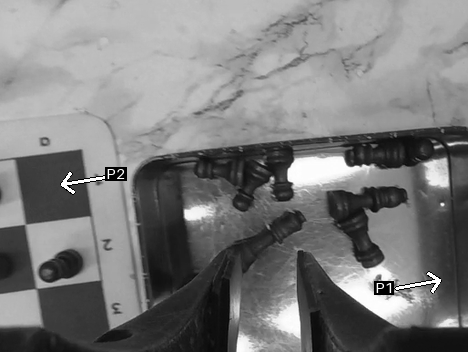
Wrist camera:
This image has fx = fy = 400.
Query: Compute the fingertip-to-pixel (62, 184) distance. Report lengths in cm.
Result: Around 14.1 centimetres to pixel (62, 184).
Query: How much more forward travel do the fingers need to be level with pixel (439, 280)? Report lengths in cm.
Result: 3.9 centimetres.
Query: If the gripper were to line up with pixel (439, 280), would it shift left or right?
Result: Right.
